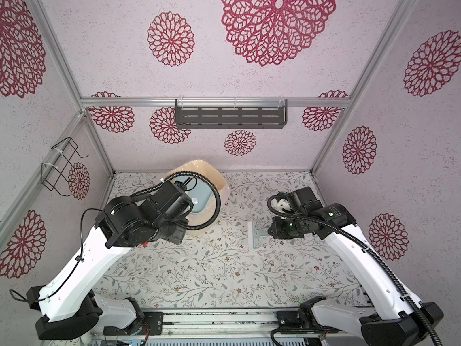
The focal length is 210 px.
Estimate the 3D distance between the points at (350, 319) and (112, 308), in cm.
58.1
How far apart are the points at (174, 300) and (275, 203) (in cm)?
52.1
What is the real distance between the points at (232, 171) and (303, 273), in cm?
63.6
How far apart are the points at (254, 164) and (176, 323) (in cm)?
90.0
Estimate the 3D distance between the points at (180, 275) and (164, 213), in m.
0.541
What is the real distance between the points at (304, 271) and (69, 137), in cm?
108.3
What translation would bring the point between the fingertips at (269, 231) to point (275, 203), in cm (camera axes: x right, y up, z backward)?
0.7, 10.1, 4.5
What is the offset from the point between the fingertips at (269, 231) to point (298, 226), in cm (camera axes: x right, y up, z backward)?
3.0, 4.3, 15.9
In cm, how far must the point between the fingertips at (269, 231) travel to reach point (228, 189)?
21.7
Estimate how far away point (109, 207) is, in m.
0.372
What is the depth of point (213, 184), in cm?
43.2
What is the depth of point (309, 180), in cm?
120.3
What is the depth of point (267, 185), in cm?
117.8
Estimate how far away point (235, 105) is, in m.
0.943
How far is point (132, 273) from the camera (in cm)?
87.4
